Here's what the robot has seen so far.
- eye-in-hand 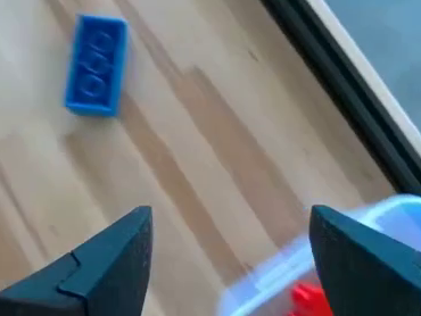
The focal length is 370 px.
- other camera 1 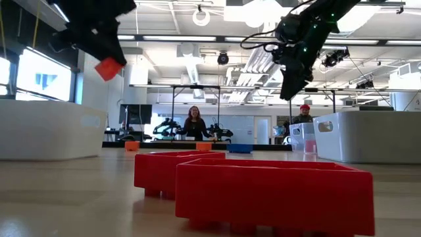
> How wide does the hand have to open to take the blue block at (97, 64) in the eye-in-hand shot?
3cm
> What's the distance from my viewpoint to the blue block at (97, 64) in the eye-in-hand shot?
25cm
